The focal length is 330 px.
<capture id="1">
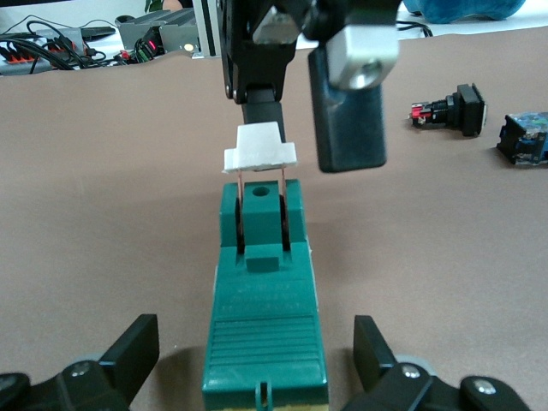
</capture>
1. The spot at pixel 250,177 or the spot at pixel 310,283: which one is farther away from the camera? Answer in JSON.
{"value": "spot at pixel 250,177"}
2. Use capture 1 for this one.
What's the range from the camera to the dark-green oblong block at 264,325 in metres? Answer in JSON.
{"value_m": 0.125}
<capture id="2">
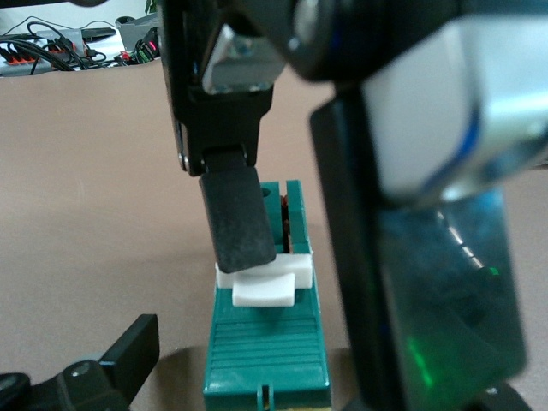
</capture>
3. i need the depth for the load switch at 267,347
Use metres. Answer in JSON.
{"value_m": 0.118}
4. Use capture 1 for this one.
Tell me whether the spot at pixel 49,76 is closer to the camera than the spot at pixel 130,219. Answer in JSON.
{"value": false}
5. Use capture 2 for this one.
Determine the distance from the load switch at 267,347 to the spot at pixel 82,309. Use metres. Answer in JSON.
{"value_m": 0.116}
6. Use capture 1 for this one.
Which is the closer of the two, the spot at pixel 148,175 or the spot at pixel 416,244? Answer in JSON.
{"value": "spot at pixel 416,244"}
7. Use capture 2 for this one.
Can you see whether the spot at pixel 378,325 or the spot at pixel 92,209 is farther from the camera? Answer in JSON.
{"value": "spot at pixel 92,209"}
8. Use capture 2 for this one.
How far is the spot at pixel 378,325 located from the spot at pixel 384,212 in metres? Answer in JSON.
{"value_m": 0.022}
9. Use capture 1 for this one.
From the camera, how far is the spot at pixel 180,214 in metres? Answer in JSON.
{"value_m": 0.238}
